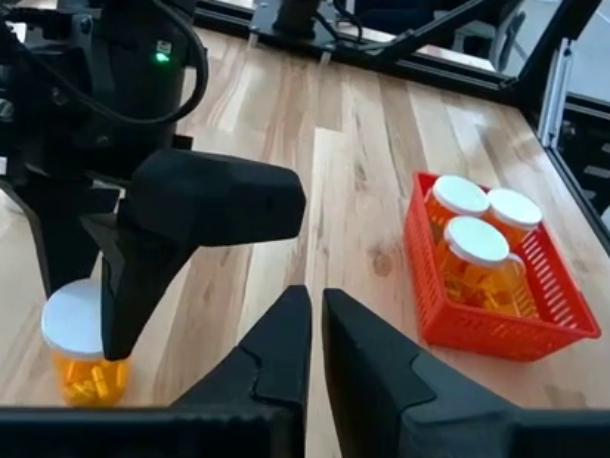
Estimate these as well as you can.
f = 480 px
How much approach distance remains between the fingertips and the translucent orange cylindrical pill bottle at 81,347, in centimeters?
Close to 9.0 cm.
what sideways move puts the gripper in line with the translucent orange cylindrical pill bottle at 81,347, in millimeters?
Maybe 100 mm to the left.
